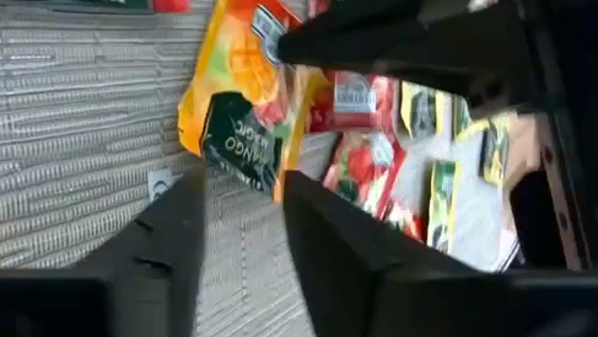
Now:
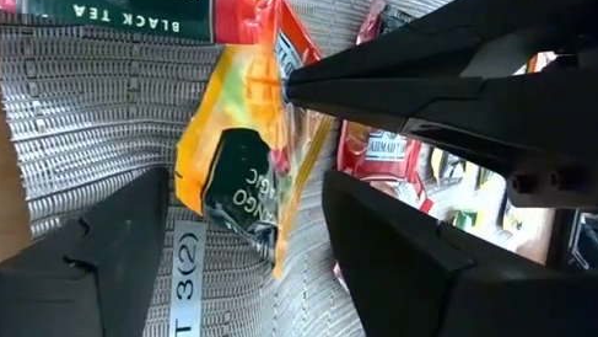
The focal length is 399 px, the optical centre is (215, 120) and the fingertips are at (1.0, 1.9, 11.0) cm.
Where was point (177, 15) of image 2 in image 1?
out of view
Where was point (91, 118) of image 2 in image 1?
[64, 81]
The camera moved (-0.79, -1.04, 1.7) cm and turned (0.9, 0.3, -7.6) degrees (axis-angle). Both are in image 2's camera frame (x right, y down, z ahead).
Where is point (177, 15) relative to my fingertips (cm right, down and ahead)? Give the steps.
Same point in image 1: out of view, so can't triangulate
Depth ≈ 9.3 cm
Right of the camera = (x − centre x) × depth ÷ focal length = (177 − 215) × 9.3 ÷ 399 = -0.9 cm
Down from the camera = (y − centre y) × depth ÷ focal length = (15 − 120) × 9.3 ÷ 399 = -2.4 cm
From the fingertips = (right, down, depth) − fingertips = (-0.9, -2.4, 9.3) − (1.0, 1.9, 11.0) = (-1.9, -4.3, -1.7) cm
Between the fingers? no
